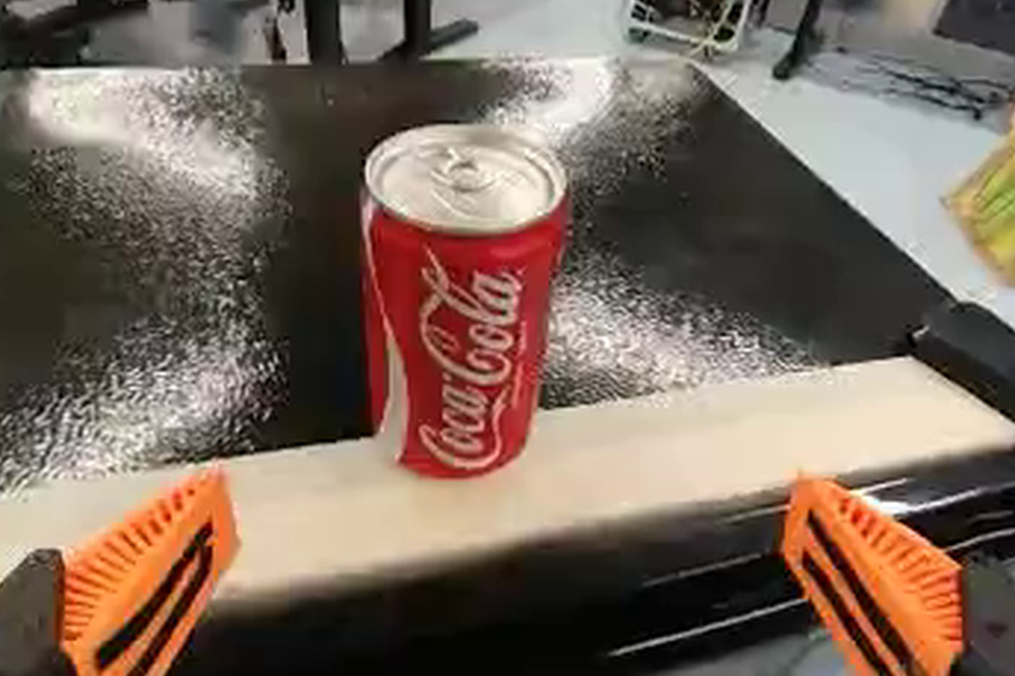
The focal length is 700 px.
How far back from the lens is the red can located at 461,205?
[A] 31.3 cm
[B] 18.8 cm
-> B
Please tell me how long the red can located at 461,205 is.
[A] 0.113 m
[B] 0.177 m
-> A
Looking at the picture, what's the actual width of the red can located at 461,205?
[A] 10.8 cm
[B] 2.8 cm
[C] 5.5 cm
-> C
